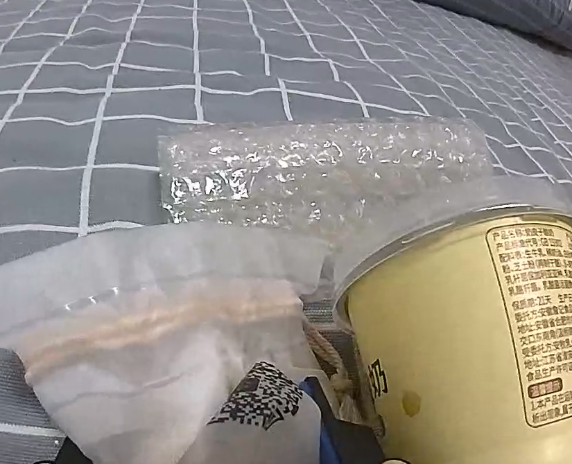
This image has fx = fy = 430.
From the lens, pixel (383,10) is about 52.1 centimetres away.
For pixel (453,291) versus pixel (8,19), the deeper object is pixel (8,19).
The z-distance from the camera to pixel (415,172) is 16.0 centimetres.
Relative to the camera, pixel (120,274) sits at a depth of 9.2 centimetres.
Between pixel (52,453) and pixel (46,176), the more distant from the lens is pixel (46,176).
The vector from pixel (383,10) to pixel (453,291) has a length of 54.8 centimetres.
